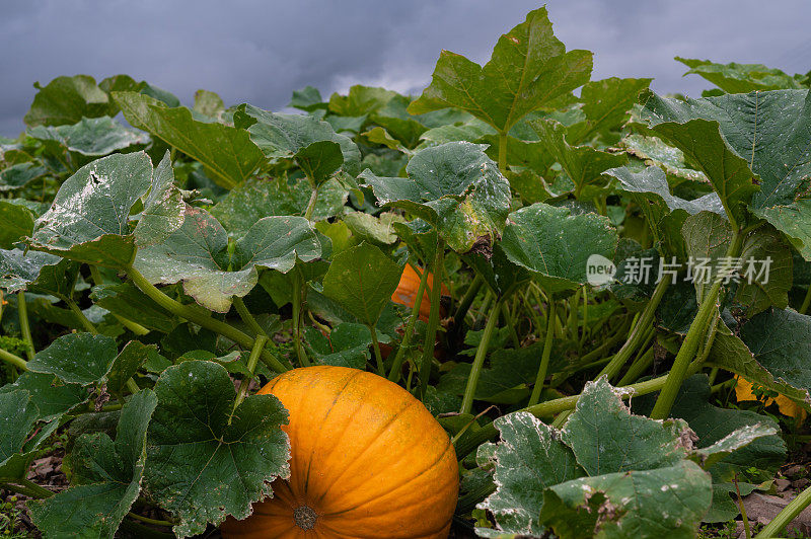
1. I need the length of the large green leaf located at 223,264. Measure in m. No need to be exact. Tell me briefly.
Looks like 0.3 m.
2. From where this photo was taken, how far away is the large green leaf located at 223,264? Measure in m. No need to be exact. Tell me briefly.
1.5 m from the camera.
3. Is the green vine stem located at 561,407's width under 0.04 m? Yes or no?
Yes.
